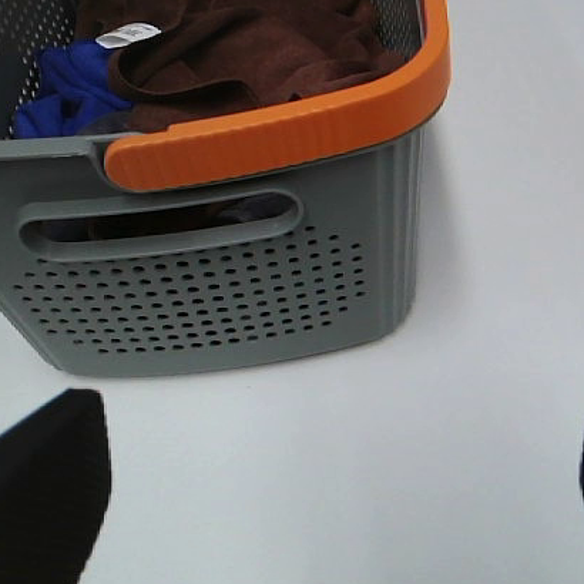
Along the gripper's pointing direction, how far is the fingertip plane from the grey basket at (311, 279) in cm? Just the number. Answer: 22.9
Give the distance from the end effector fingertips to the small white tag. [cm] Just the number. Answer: 37.9
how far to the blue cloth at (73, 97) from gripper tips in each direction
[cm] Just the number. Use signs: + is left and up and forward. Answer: (17.3, 0.3, 37.1)
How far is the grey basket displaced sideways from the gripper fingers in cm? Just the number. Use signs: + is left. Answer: 1.4
